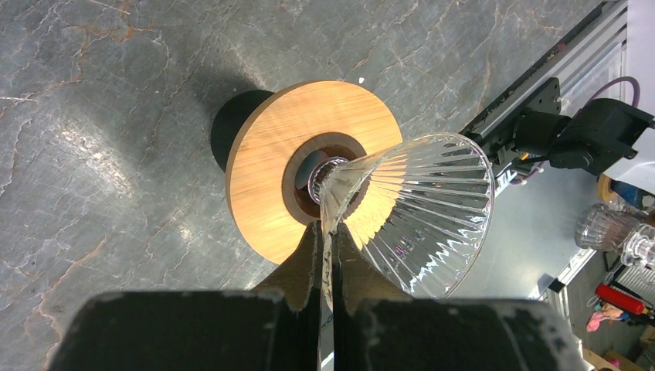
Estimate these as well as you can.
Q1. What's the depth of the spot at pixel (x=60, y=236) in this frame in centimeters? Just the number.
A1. 26.8

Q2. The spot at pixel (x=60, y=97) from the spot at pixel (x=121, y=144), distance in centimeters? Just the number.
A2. 4.9

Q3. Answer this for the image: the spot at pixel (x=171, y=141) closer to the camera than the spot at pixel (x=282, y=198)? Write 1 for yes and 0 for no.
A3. 0

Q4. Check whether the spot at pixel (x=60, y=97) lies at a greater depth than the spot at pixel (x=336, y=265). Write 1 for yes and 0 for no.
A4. 1

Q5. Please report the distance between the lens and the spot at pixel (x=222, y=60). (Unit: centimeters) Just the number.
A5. 28.6

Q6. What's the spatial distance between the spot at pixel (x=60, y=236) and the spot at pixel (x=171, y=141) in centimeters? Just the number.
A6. 11.5

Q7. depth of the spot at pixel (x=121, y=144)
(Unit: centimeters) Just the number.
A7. 26.9

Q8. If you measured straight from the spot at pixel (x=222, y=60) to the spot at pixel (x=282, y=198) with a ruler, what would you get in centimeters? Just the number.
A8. 16.2

